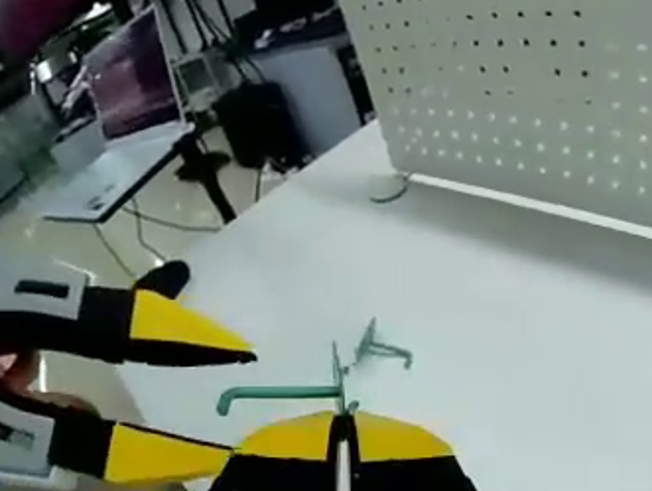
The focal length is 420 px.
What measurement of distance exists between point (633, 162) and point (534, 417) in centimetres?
22.8

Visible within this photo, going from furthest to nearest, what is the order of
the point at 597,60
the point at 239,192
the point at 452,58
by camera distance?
1. the point at 239,192
2. the point at 452,58
3. the point at 597,60

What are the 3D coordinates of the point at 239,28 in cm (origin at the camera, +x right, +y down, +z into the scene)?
(-60.9, -147.3, 253.5)

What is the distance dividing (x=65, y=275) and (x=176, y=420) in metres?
0.263

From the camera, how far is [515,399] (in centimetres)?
25.7

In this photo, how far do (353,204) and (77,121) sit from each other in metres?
4.338

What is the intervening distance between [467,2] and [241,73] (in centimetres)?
265.3

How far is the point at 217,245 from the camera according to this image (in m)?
0.580

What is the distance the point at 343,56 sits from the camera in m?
2.145

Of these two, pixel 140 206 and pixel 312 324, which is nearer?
pixel 312 324

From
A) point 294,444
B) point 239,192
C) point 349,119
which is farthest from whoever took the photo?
point 239,192

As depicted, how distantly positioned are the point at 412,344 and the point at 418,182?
256 millimetres

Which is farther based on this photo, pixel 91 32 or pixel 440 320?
pixel 91 32

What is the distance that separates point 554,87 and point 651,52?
9.9 cm

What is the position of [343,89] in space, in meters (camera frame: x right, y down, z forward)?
(0.095, -0.871, 2.220)

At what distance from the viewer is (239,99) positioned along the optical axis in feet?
8.355

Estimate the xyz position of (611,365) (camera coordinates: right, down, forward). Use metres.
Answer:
(0.203, 0.090, 0.240)

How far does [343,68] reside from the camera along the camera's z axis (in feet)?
7.073

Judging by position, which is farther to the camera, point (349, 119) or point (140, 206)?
point (140, 206)

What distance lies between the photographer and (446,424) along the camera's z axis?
264 millimetres

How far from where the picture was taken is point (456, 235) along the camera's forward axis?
41.8cm

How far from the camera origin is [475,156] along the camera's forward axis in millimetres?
426

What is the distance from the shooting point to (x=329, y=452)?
0.280ft
